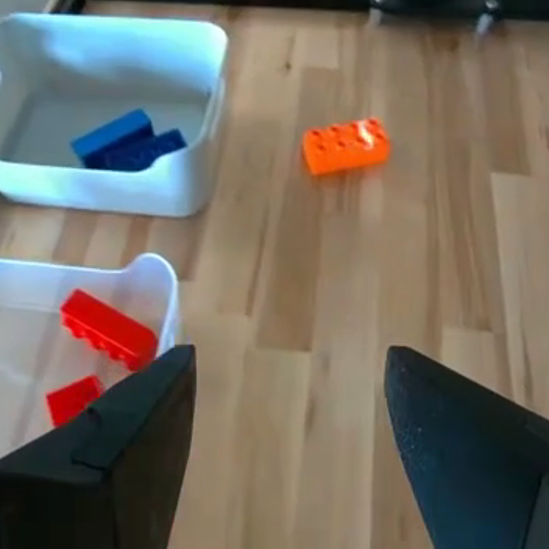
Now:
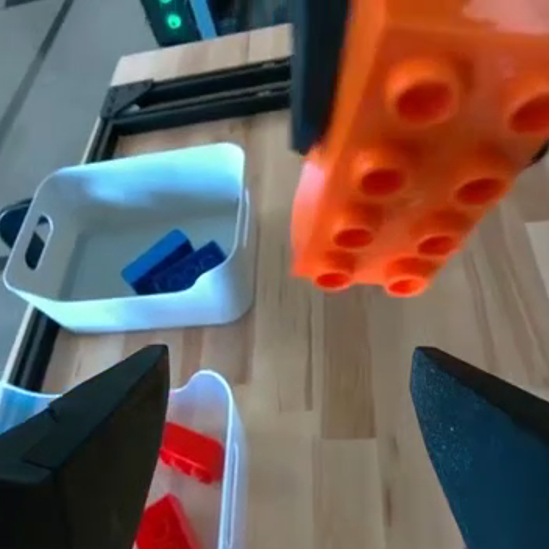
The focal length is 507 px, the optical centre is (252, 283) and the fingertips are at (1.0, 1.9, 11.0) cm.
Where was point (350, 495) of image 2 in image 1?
[275, 402]
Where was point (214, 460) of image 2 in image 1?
[145, 351]
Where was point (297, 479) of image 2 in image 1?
[225, 380]
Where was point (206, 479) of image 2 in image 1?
[134, 367]
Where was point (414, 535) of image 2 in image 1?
[330, 446]
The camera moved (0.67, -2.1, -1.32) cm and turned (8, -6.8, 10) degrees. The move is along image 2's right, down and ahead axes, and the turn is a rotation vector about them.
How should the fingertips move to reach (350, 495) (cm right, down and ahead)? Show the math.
In image 1: (275, 402)
Lens distortion: small
Corrected for the turn = (275, 402) rotated by (-8, 6.8, -10) degrees = (366, 470)
Disparity in y = 470 - 495 = -25 px
Pixels from centre = 470 - 283 = 187 px
Depth = (focal length * move down - pixels from centre * move ahead) / disparity = (507 * (-2.1) - 187 * (-1.32)) / (-25) = (-1064.7 - (-246.84)) / (-25) = -817.86 / (-25) = 32.7 cm
Right of the camera = (x - centre x) * depth / focal length = (350 - 252) * 32.7 / 507 = 6.3 cm
Down from the camera = (y - centre y) * depth / focal length = (495 - 283) * 32.7 / 507 = 13.7 cm
From the fingertips = (right, down, depth) - fingertips = (6.3, 13.7, 32.7) - (1.0, 1.9, 11.0) = (5.3, 11.8, 21.7) cm
Between the fingers? no
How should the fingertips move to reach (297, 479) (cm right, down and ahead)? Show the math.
In image 1: (225, 380)
Lens distortion: small
Corrected for the turn = (225, 380) rotated by (-8, 6.8, -10) degrees = (309, 454)
Disparity in y = 454 - 479 = -25 px
Pixels from centre = 454 - 283 = 171 px
Depth = (focal length * move down - pixels from centre * move ahead) / disparity = (507 * (-2.1) - 171 * (-1.32)) / (-25) = (-1064.7 - (-225.72)) / (-25) = -838.98 / (-25) = 33.6 cm
Right of the camera = (x - centre x) * depth / focal length = (297 - 252) * 33.6 / 507 = 3.0 cm
Down from the camera = (y - centre y) * depth / focal length = (479 - 283) * 33.6 / 507 = 13.0 cm
From the fingertips = (right, down, depth) - fingertips = (3.0, 13.0, 33.6) - (1.0, 1.9, 11.0) = (2.0, 11.1, 22.6) cm
Between the fingers? no
